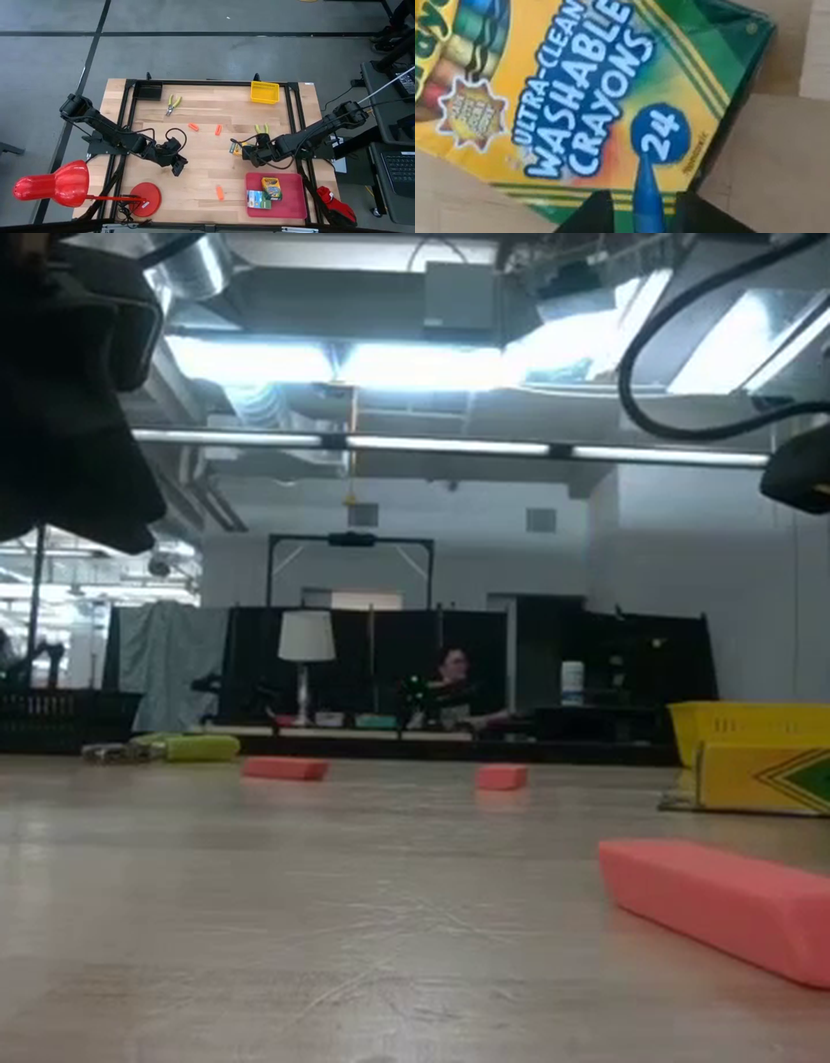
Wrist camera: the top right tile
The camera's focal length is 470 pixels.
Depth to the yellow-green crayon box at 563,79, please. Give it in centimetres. The yellow-green crayon box at 563,79 sits about 11.2 centimetres away.
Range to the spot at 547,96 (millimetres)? 114 millimetres, roughly.
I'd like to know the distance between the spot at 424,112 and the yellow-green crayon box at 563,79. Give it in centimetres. That's roughly 4.1 centimetres.
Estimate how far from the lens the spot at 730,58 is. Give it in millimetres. About 104 millimetres from the camera.
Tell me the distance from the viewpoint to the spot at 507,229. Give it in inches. It's about 6.1 inches away.
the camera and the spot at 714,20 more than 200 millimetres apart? no
